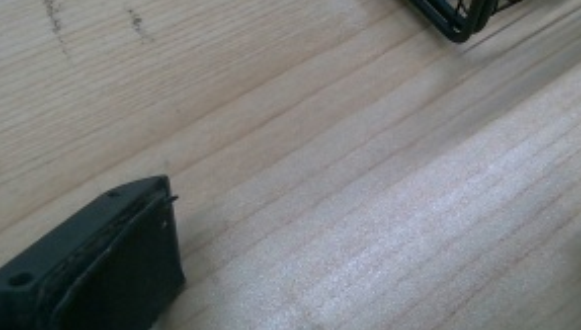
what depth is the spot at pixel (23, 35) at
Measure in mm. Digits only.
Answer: 140
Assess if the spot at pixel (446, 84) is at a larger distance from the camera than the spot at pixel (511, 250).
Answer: Yes
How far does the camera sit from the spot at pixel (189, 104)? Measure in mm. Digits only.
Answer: 122
